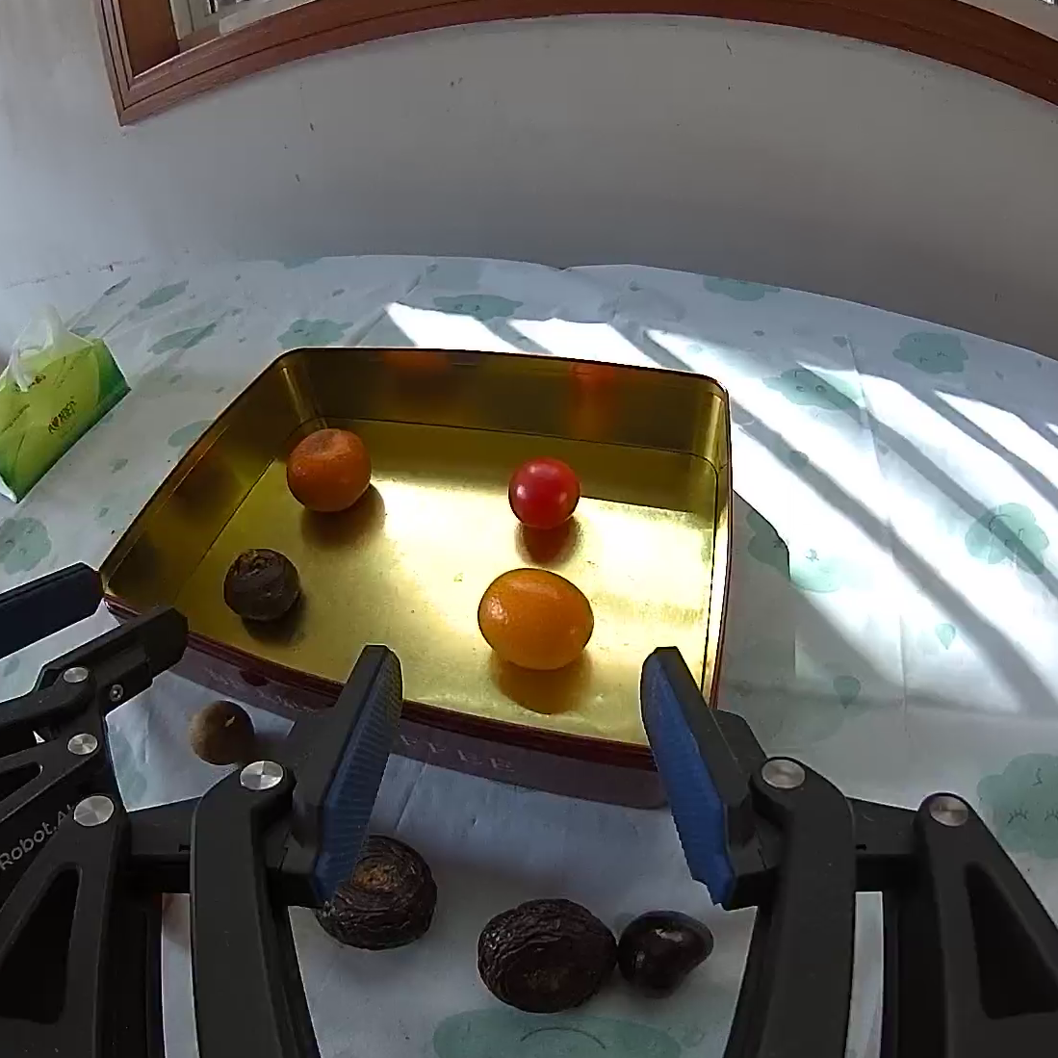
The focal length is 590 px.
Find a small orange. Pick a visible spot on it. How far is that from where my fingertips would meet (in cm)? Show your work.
Where the fingertips would meet: at (525, 670), depth: about 12.9 cm
Small orange: at (535, 617), depth: about 19.6 cm
Ahead = object depth - fingertip depth = 19.6 - 12.9 = 6.7 cm
Right of the fingertips: about 0.4 cm
Down from the fingertips: about 0.0 cm
Straight-line distance = sqrt(ahead^2 + right^2 + down^2) = sqrt(6.7^2 + 0.4^2 + 0.0^2) = 6.7 cm
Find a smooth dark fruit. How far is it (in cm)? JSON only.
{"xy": [664, 947], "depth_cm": 12.6}
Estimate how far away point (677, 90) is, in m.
0.427
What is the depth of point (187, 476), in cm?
24.8
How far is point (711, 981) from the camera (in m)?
0.129
